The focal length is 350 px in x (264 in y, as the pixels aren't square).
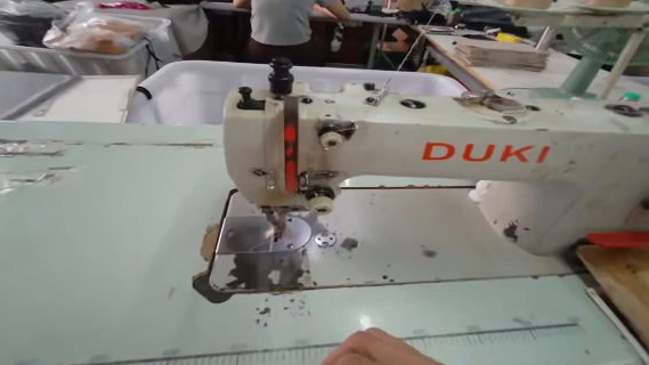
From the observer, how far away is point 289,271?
0.37 meters

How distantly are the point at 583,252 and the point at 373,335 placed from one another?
0.972 feet

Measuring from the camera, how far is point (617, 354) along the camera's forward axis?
1.046 ft

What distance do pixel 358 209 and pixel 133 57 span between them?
1313mm

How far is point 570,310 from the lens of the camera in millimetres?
349

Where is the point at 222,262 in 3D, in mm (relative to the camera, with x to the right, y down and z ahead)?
(-102, 105, 381)

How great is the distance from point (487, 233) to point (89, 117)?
0.75 metres

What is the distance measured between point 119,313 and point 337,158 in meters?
0.26

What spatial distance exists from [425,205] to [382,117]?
0.25 m

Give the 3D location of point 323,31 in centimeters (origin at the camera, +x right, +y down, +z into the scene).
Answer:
(-0.8, -125.3, 207.3)

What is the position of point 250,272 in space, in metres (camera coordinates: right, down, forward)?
(-0.072, 0.115, 0.370)

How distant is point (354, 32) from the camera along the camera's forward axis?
6.782ft

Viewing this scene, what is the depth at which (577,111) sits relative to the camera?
0.943 ft

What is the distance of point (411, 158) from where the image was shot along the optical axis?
276 millimetres

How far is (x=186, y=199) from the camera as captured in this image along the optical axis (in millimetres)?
456

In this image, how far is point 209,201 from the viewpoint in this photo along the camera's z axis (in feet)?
1.49

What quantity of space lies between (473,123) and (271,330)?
281 mm

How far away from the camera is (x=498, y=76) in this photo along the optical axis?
1.17 meters
